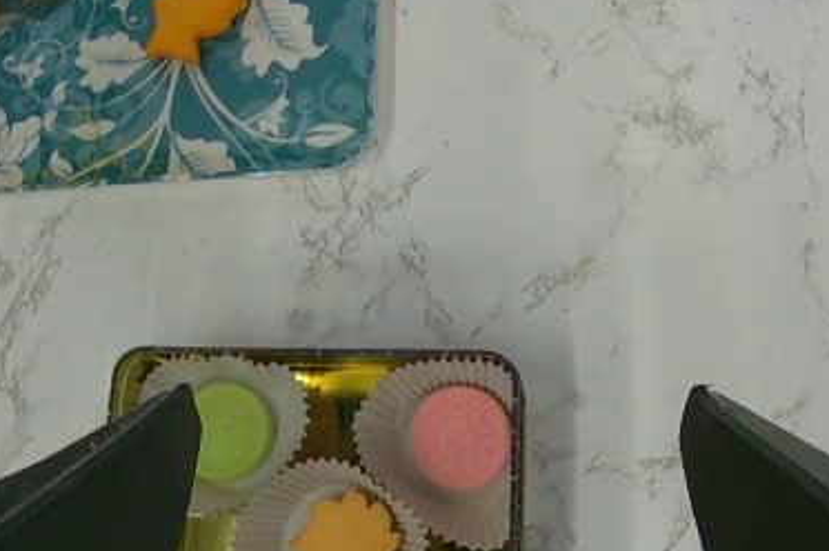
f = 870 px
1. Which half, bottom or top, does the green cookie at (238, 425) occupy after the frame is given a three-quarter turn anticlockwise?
top
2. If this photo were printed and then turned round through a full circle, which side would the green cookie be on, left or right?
left
